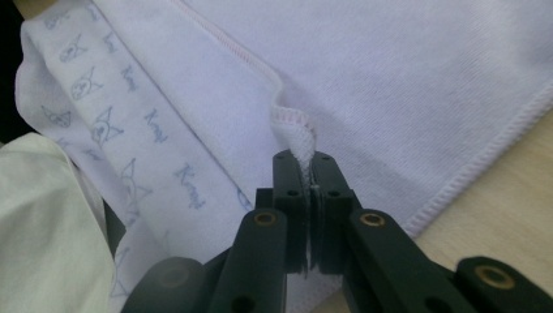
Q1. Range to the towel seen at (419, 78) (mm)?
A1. Approx. 136 mm.

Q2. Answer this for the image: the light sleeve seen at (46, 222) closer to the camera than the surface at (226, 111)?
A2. No.

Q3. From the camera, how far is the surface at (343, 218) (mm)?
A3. Approx. 77 mm.

